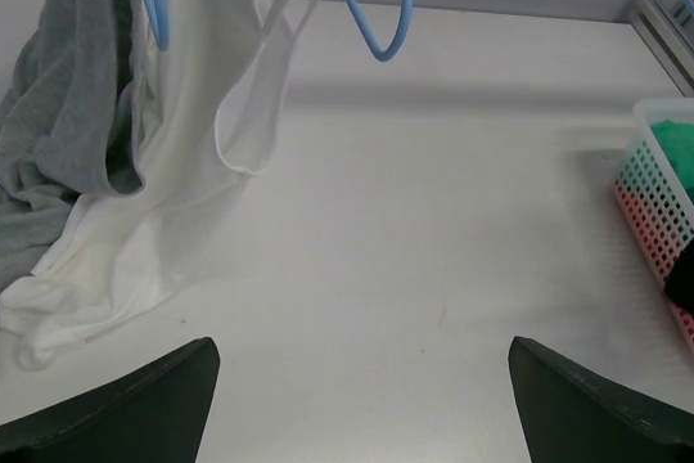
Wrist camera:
In the photo, the cloth @ (52, 145) is found to the left of the gripper.
In the photo, the white garment @ (208, 94) is found to the left of the gripper.
The approach-axis offset between the TCP and the cloth @ (52, 145) is 25.4 centimeters.
The gripper's remaining advance to be level with the white garment @ (208, 94) is 18.7 centimeters.
